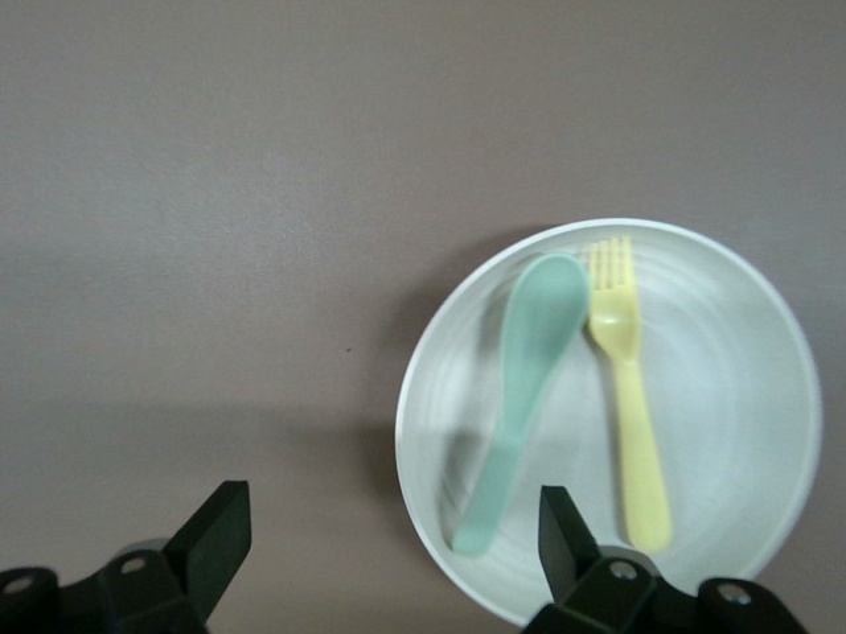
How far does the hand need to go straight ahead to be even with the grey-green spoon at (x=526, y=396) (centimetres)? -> about 7.9 cm
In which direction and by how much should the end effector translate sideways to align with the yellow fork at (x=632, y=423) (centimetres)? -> 11.2 cm right
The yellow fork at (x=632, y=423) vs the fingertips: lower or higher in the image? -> higher
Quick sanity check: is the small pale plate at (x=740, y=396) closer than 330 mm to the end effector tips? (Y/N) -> Y
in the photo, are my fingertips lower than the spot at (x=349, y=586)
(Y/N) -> N
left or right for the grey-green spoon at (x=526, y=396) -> right
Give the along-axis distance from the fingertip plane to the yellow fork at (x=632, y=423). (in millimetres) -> about 91 mm
